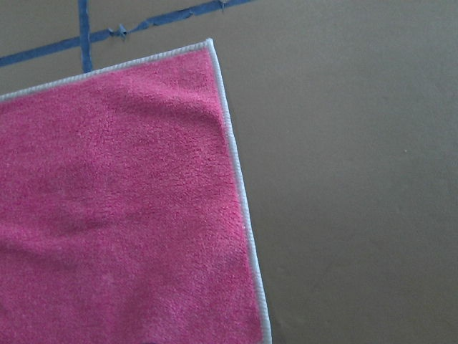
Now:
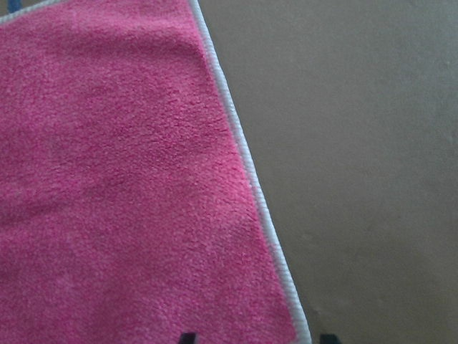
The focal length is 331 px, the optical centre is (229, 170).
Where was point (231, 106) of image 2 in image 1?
[237, 165]
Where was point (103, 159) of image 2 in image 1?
[142, 193]
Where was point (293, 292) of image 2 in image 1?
[264, 308]
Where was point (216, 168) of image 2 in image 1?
[221, 212]
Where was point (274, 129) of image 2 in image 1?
[267, 186]
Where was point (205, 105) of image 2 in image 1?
[218, 162]
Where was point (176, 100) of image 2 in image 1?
[198, 156]
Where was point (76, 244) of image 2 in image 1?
[118, 252]
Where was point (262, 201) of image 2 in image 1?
[252, 239]
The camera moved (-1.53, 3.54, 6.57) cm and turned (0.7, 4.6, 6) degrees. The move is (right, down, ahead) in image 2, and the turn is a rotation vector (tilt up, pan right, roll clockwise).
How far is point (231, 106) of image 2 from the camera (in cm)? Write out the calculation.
Match in image 1: (237, 165)
Lens distortion: small
With the camera's turn undone = (237, 165) rotated by (-0.7, -4.6, -6) degrees = (210, 170)
Disparity in y = 170 − 106 = 64 px
Pixels from centre = 170 − 170 = 0 px
Depth = (focal length × move down − pixels from centre × move ahead) / disparity = (331 × 3.54 − 0 × 6.57) / 64 = (1171.74 − 0) / 64 = 1171.74 / 64 = 18.3 cm
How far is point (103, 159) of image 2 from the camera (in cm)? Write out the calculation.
Match in image 1: (142, 193)
Lens distortion: small
With the camera's turn undone = (142, 193) rotated by (-0.7, -4.6, -6) degrees = (116, 208)
Disparity in y = 208 − 159 = 49 px
Pixels from centre = 208 − 170 = 38 px
Depth = (focal length × move down − pixels from centre × move ahead) / disparity = (331 × 3.54 − 38 × 6.57) / 49 = (1171.74 − 249.66) / 49 = 922.08 / 49 = 18.8 cm
